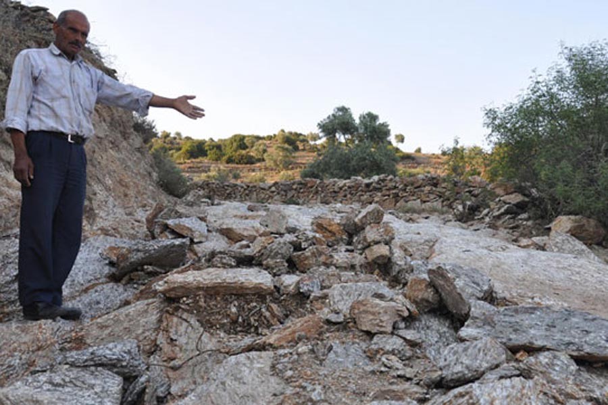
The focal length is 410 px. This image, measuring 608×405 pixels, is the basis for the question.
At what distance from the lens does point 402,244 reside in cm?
395

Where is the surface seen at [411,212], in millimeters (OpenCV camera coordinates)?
(2721, 247, 10250)

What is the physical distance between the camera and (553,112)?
685 cm

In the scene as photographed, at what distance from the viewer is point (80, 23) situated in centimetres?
223

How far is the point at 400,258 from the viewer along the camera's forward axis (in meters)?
3.06

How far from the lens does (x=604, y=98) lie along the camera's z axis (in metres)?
6.30

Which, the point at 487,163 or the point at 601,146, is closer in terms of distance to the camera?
the point at 601,146

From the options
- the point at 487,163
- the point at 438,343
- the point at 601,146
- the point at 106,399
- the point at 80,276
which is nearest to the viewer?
the point at 106,399

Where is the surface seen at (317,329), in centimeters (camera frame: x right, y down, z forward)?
(7, 66, 210)

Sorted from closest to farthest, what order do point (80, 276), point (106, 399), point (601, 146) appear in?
1. point (106, 399)
2. point (80, 276)
3. point (601, 146)

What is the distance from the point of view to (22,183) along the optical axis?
212 cm

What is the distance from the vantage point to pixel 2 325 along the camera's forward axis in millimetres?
2094

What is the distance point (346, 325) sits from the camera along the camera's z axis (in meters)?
2.13

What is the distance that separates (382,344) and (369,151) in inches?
591

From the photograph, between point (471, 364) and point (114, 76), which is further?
point (114, 76)

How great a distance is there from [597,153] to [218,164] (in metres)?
26.1

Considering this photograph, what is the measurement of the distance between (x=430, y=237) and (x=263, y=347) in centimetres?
272

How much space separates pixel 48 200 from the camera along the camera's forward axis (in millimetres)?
2162

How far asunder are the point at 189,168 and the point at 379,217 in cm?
2429

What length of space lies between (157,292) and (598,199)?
5.67m

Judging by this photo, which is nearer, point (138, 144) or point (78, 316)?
point (78, 316)

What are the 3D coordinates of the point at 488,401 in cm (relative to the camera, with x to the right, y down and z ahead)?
(58, 63, 128)

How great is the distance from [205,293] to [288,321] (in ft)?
1.66
